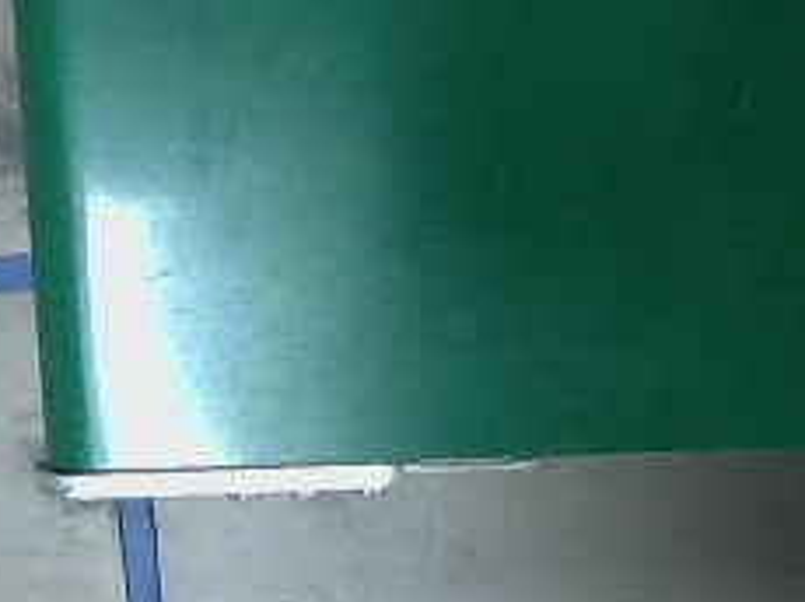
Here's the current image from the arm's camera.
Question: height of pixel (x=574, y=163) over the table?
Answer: 7 cm

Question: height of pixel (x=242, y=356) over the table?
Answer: 7 cm

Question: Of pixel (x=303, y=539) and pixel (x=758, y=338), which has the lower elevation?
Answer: Pixel (x=303, y=539)

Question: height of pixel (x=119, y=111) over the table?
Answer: 7 cm

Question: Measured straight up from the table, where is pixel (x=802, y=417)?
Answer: 7 cm

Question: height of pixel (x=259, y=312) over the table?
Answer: 7 cm

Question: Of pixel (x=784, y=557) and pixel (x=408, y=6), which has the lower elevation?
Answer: Pixel (x=784, y=557)

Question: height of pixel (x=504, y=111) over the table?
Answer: 7 cm

